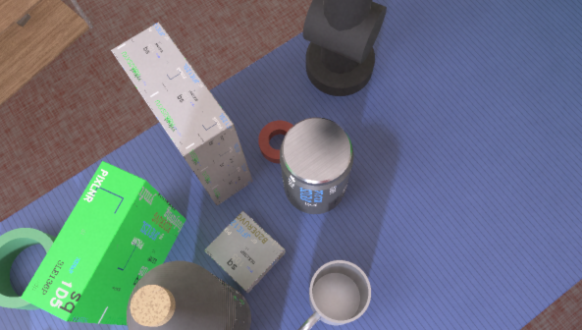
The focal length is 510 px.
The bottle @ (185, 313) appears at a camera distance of 41 centimetres.
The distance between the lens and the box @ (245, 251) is 68 centimetres.
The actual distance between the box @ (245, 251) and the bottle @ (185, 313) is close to 27 centimetres.
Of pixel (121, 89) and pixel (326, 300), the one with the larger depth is pixel (121, 89).
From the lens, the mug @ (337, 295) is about 68 centimetres away.
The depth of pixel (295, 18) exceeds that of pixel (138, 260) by 123 centimetres.
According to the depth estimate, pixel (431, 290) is 68 centimetres from the camera.
